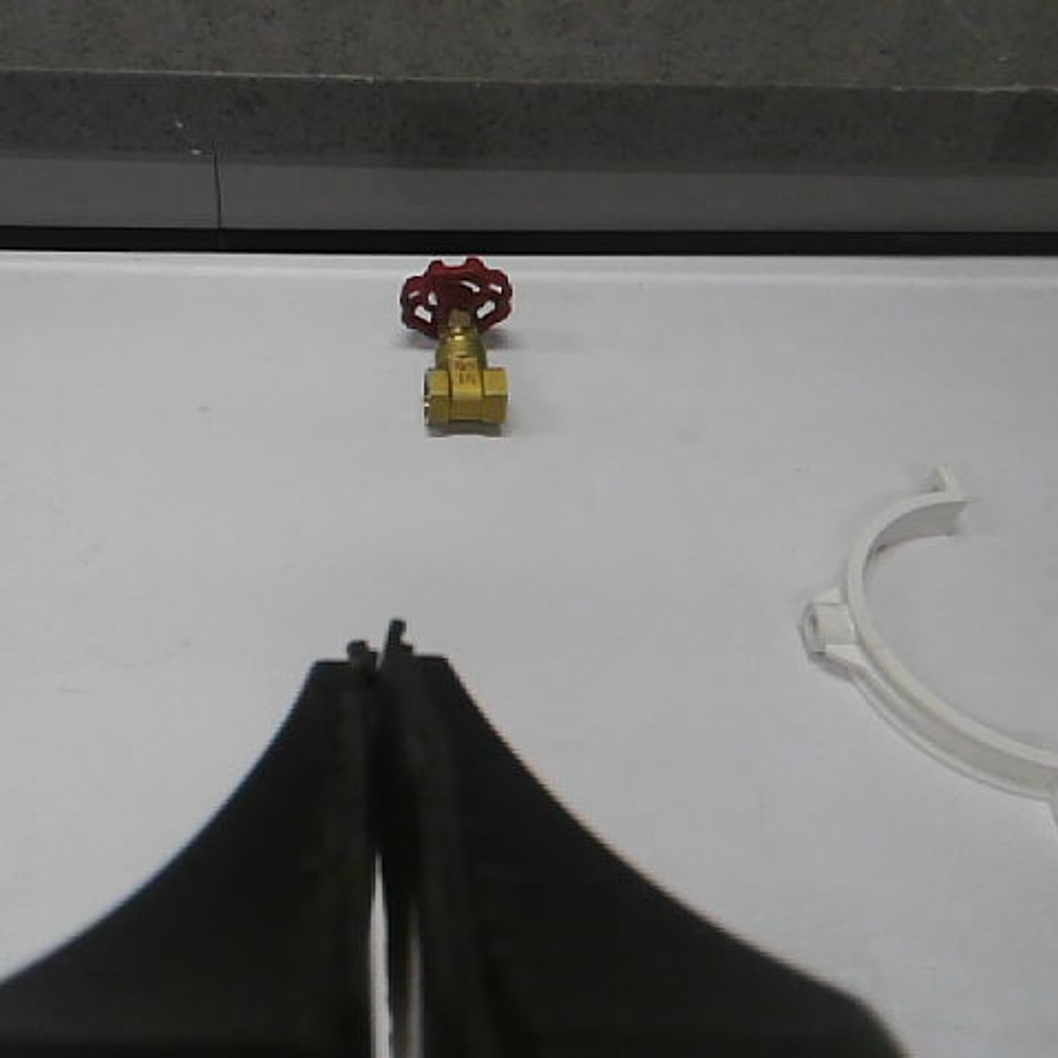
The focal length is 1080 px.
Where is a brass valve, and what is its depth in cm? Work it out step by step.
Pixel: (451, 303)
Endpoints: (457, 266), (457, 422)
Span in pixels = 422 - 266 = 156 px
Actual span ≈ 7.3 cm
Distance from the camera = focal length · actual span / span in pixels = 1080 · 7.3 / 156 = 50.5 cm
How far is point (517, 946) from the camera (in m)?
0.07
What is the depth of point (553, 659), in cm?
39.3
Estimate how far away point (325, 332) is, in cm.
51.9
